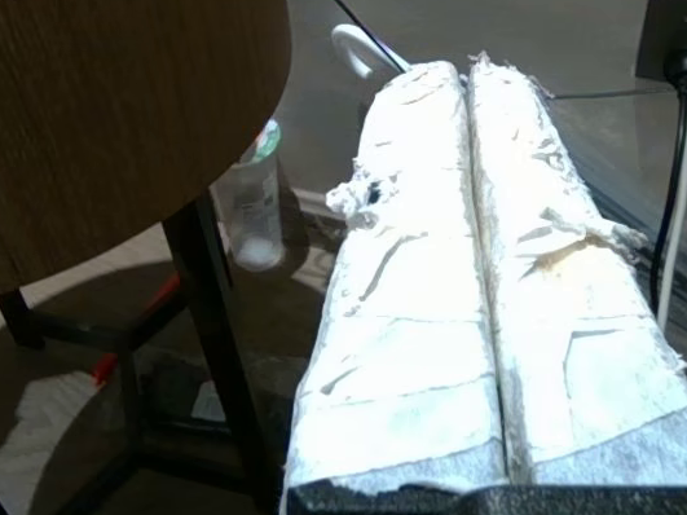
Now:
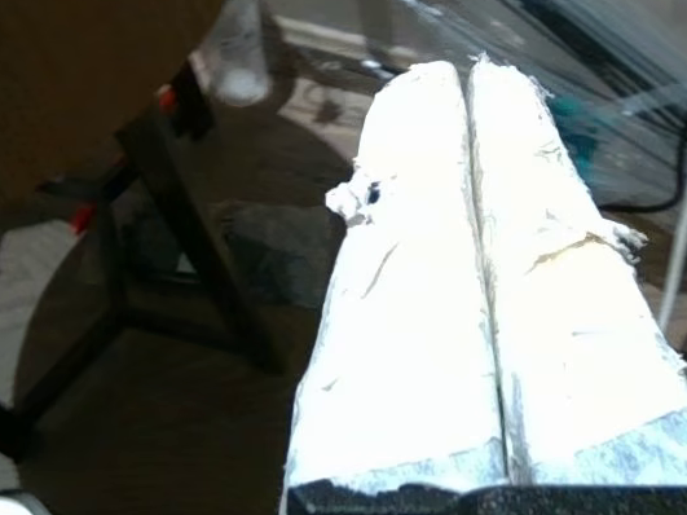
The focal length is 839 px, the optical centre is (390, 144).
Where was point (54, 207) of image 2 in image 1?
[79, 357]
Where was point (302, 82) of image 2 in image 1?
[313, 250]
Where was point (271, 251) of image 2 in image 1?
[279, 399]
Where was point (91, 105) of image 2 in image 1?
[159, 184]
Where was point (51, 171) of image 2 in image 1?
[122, 238]
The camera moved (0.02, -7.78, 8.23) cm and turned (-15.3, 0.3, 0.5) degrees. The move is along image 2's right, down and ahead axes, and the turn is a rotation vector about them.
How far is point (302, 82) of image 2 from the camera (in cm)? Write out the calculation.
Same point in image 1: (313, 250)
Lens distortion: small
Without the rotation = (313, 250) rotated by (15.3, -0.3, -0.5) degrees = (308, 25)
Disparity in y = 25 - 82 = -57 px
Pixels from centre = 25 - 144 = -119 px
Depth = (focal length * move down - pixels from centre * move ahead) / disparity = (839 * (-7.78) - (-119) * 8.23) / (-57) = (-6527.42 - (-979.37)) / (-57) = -5548.05 / (-57) = 97.3 cm
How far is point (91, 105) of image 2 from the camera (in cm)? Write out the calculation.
Same point in image 1: (159, 184)
Lens distortion: small
Without the rotation = (159, 184) rotated by (15.3, -0.3, -0.5) degrees = (148, -41)
Disparity in y = -41 - 105 = -146 px
Pixels from centre = -41 - 144 = -185 px
Depth = (focal length * move down - pixels from centre * move ahead) / disparity = (839 * (-7.78) - (-185) * 8.23) / (-146) = (-6527.42 - (-1522.55)) / (-146) = -5004.87 / (-146) = 34.3 cm
